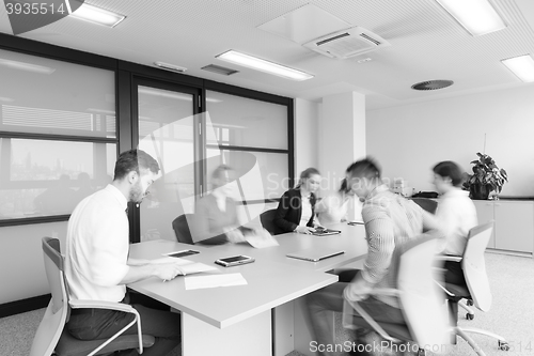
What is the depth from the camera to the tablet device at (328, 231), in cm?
366.4
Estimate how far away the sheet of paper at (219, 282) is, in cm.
202.0
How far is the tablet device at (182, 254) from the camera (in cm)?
276.2
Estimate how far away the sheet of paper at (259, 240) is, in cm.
310.2
